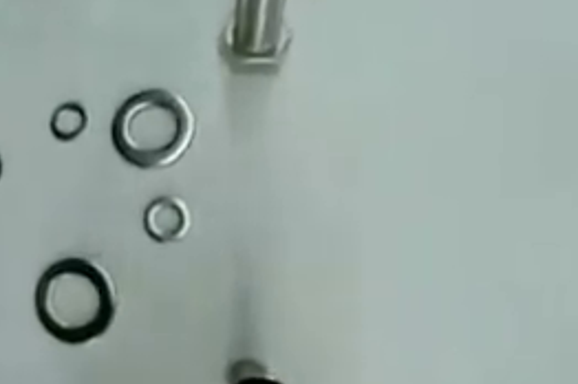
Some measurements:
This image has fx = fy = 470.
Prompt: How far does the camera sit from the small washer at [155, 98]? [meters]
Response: About 0.205 m from the camera.

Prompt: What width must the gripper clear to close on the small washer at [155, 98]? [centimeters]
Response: Maybe 3.6 cm.

